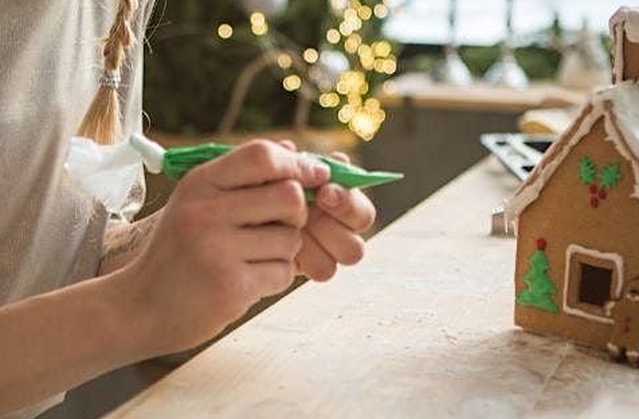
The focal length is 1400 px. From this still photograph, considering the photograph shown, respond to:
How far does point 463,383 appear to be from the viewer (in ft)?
3.54

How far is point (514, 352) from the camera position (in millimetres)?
1167

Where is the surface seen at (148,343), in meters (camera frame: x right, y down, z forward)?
(-0.12, 0.10, 1.00)

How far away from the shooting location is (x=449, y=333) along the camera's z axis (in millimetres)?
1215

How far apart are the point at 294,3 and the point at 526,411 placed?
7.01 feet

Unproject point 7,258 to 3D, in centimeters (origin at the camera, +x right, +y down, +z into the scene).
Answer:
(-29, 5, 128)

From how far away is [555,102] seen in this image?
8.14 ft

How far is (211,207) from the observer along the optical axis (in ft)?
3.23

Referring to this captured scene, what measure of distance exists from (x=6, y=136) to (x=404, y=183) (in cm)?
172

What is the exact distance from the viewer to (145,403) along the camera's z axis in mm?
1007

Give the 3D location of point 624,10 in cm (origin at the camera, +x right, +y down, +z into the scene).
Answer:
(25, -17, 120)

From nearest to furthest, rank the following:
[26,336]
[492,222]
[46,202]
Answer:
[26,336] → [46,202] → [492,222]

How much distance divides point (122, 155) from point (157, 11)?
73.3 inches

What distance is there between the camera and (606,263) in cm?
118

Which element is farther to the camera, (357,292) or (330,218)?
(357,292)

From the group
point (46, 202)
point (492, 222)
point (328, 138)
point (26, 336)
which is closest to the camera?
point (26, 336)

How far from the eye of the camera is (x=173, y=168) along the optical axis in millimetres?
1093

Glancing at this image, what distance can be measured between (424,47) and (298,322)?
242cm

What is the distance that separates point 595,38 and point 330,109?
1.93ft

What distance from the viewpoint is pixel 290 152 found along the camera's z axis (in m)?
1.03

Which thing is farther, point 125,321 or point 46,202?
point 46,202

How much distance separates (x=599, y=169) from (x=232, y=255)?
0.35 m

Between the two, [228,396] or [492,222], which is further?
[492,222]
